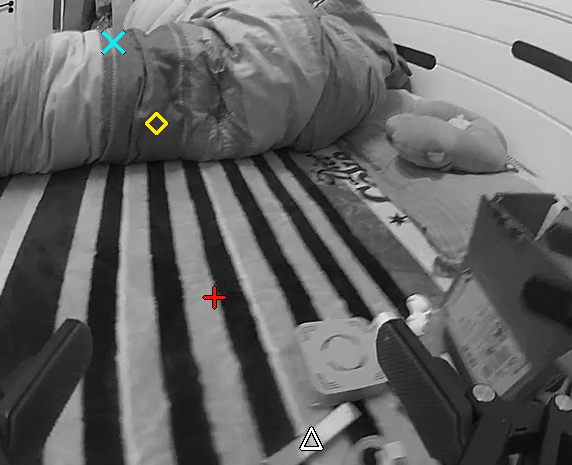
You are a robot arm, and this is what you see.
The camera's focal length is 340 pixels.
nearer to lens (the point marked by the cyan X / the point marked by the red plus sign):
the point marked by the red plus sign
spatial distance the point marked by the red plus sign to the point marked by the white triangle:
18 cm
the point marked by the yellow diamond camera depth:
50 cm
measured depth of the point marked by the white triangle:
23 cm
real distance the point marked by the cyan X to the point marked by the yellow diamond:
17 cm
